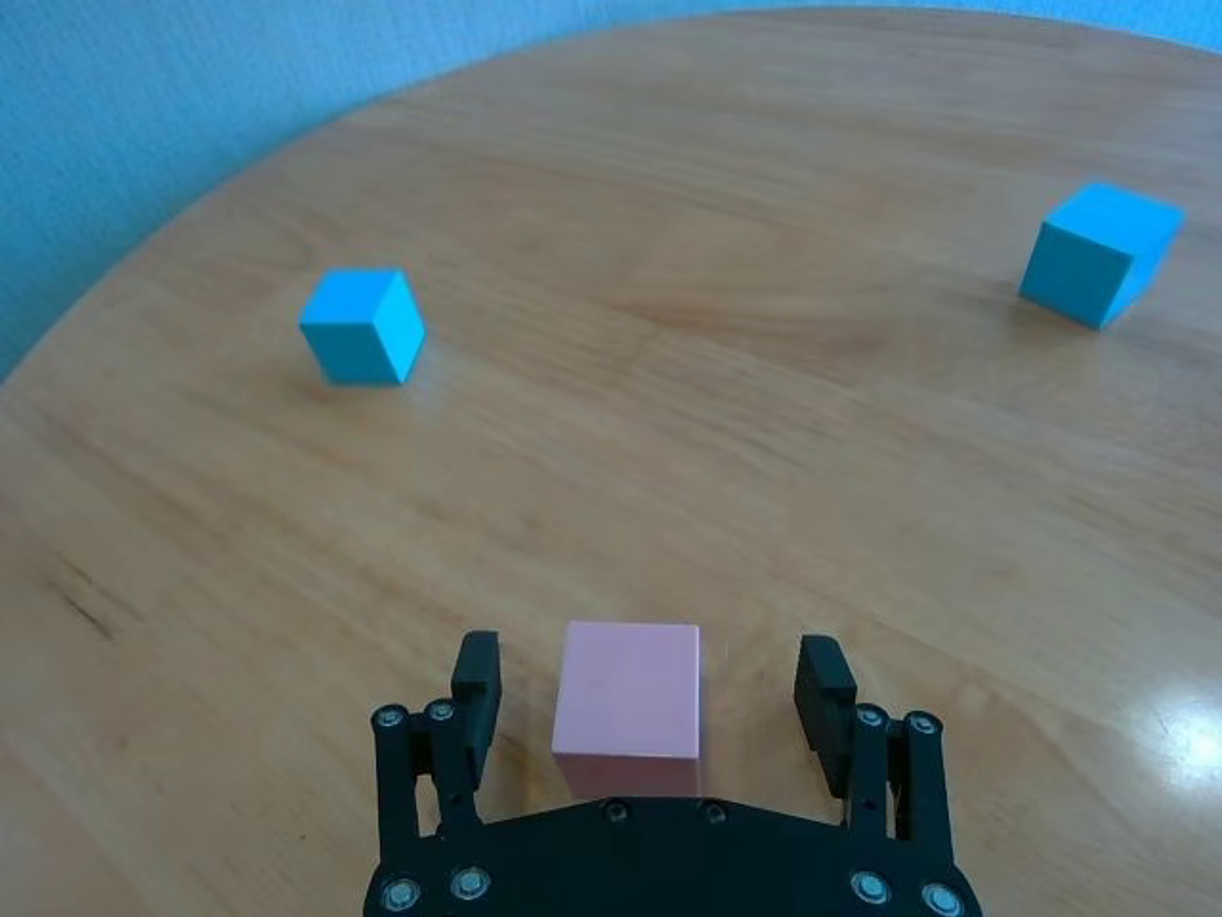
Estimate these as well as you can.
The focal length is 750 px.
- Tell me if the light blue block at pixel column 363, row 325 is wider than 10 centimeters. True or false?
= False
